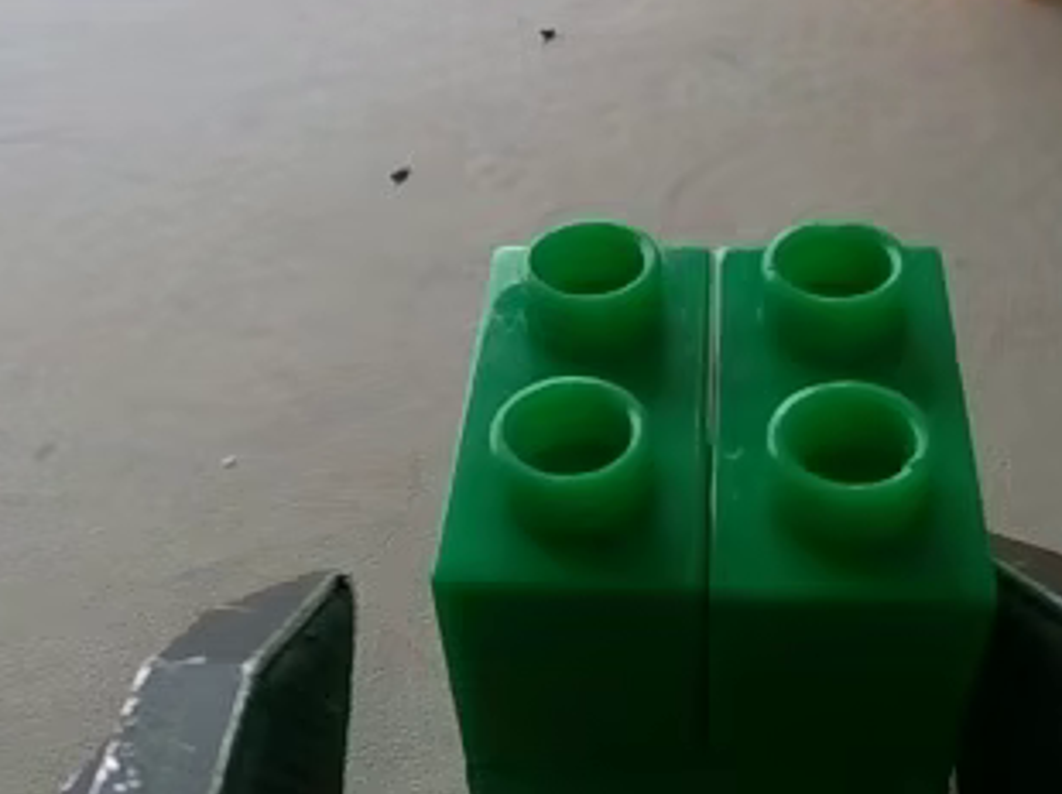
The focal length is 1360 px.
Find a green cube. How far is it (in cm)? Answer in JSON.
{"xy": [710, 556], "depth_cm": 8.1}
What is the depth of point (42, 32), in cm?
21.1
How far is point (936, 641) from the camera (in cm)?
7.9
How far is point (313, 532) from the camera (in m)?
0.13
